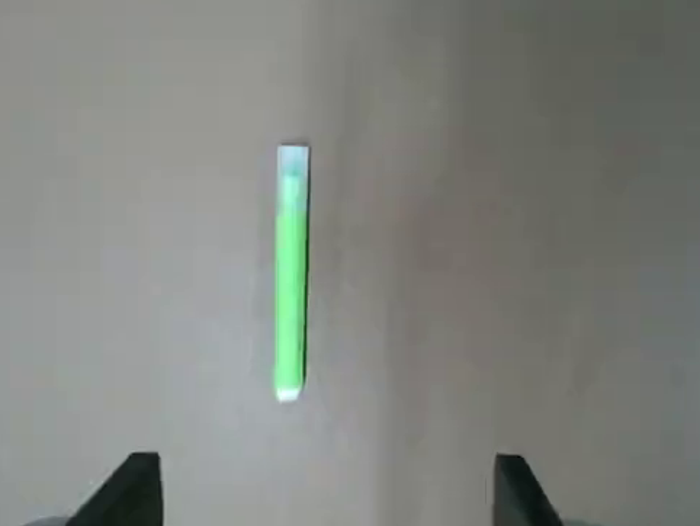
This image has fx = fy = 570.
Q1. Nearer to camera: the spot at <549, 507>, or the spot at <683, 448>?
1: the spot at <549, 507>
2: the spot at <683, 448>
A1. 1

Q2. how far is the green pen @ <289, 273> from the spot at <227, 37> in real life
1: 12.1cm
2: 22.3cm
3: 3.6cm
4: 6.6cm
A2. 1

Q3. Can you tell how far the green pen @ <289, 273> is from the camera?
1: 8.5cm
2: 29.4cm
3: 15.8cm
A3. 2

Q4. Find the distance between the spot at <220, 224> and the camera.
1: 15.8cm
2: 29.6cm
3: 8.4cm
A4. 2

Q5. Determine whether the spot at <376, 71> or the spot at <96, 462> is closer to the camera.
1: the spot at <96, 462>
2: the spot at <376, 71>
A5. 2

